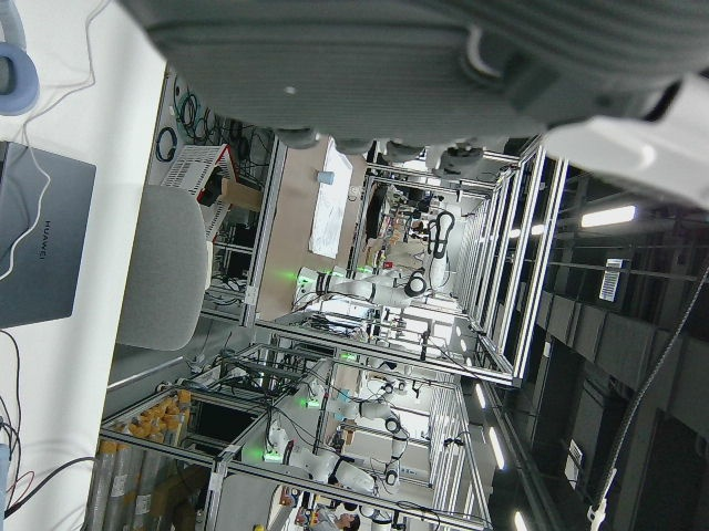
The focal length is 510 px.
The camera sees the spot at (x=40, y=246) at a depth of 912mm.
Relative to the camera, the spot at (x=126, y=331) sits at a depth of 1187mm.
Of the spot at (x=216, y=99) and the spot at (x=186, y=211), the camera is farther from the spot at (x=186, y=211).
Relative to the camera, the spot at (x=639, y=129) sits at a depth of 101mm.
